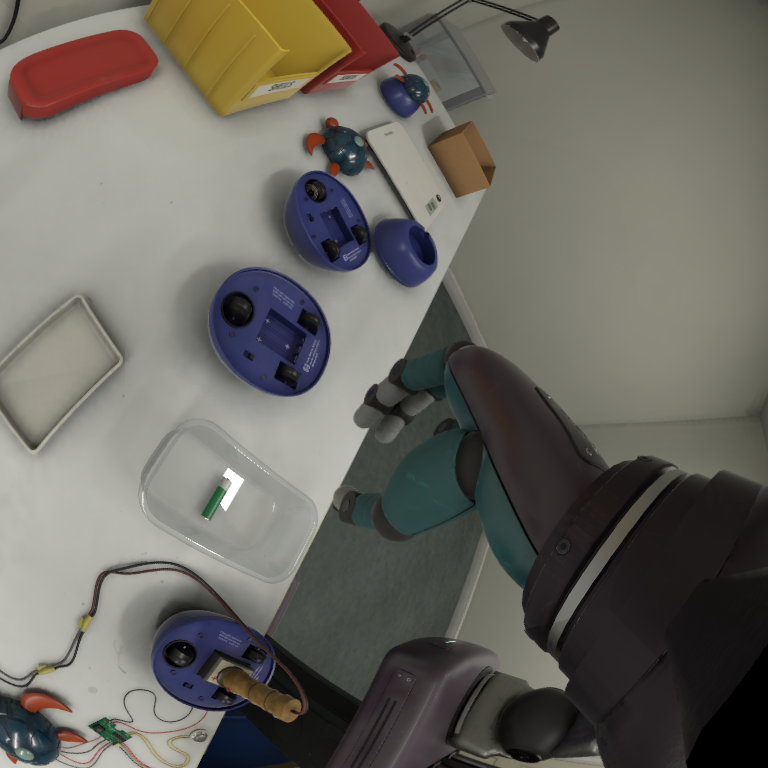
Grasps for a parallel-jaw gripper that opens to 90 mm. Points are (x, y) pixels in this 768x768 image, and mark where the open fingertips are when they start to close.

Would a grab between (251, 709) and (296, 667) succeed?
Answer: Yes

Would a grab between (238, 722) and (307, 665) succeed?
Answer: Yes

